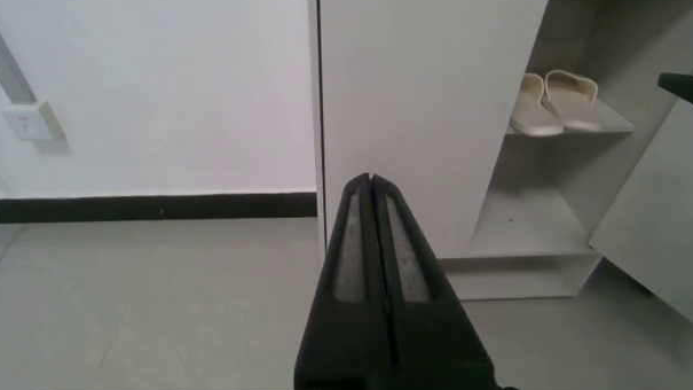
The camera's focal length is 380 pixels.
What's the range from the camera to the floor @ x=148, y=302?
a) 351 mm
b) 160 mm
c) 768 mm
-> c) 768 mm
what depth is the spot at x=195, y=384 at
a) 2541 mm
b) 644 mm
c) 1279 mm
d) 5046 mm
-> b) 644 mm
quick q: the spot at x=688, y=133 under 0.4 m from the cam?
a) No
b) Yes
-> a) No
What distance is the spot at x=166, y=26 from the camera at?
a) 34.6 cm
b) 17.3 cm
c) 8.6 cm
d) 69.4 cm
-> d) 69.4 cm
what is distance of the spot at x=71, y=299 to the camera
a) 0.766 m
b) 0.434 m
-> a) 0.766 m
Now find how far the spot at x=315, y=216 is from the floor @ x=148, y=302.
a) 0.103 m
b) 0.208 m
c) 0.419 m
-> c) 0.419 m
